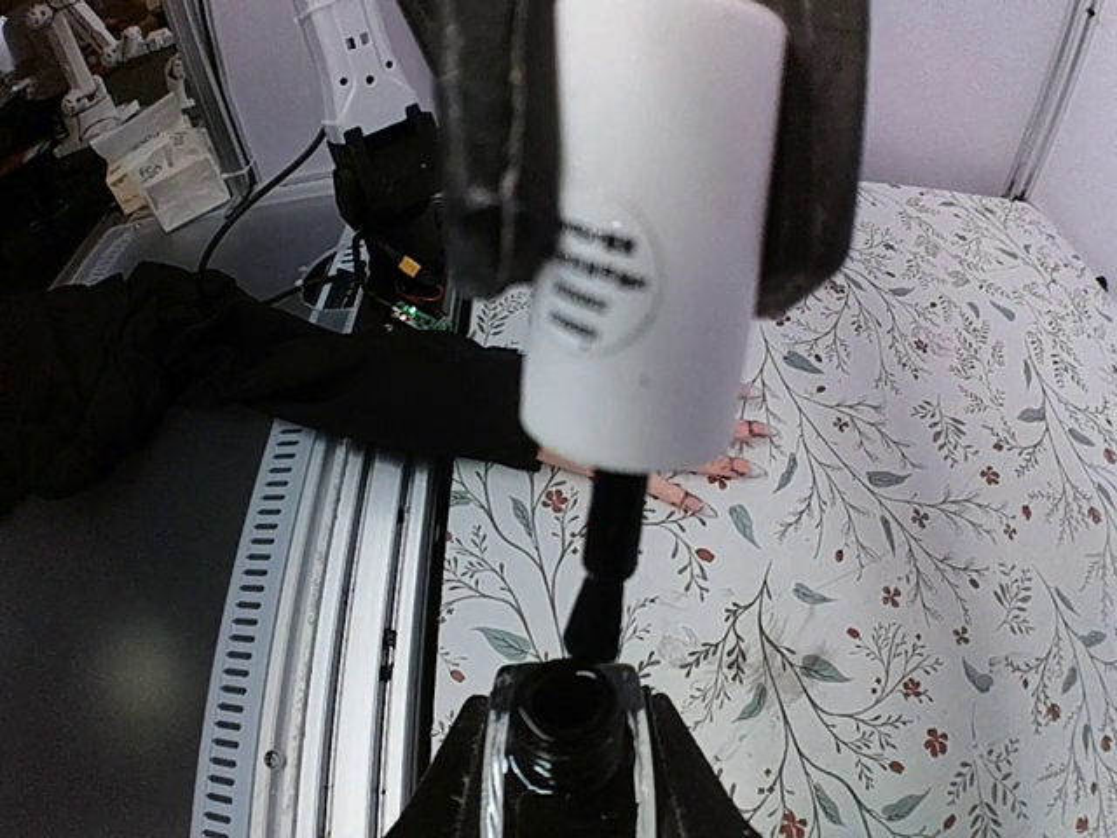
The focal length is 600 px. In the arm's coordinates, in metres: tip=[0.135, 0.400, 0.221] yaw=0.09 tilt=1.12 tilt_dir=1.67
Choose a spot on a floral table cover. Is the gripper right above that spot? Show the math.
Floral table cover: pixel (878, 641)
Where the gripper would land: (567, 719)
Offset right in the picture ≈ 0.173 m
Offset up in the picture ≈ 0.061 m
Picture right, in the arm's axes = (cos(yaw), sin(yaw)) = (cos(0.09), sin(0.09)) = (0.996, 0.090)
Picture up, in the arm's axes = (-sin(yaw), cos(yaw)) = (-0.090, 0.996)
Move = offset right * picture right + offset up * picture up = 0.173 * (0.996, 0.090) + 0.061 * (-0.090, 0.996) = (0.167, 0.076) m
Target = tip + move = (0.135, 0.400) + (0.167, 0.076) = (0.302, 0.476) m
Length of the move = sqrt(0.167^2 + 0.076^2) = 0.183 m
Lined up (within 0.02 m)? 0.183 >= 0.02, so no
